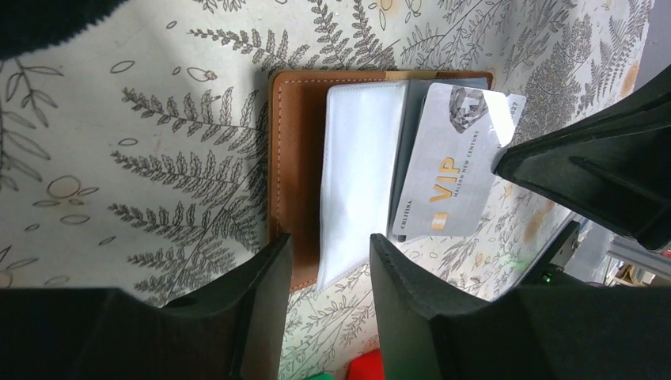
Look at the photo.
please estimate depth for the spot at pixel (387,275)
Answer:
9.6 cm
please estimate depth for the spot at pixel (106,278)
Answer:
11.9 cm
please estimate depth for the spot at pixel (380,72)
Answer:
15.6 cm
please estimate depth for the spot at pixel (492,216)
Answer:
29.8 cm
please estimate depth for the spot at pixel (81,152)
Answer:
10.2 cm
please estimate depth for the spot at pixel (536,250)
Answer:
40.8 cm
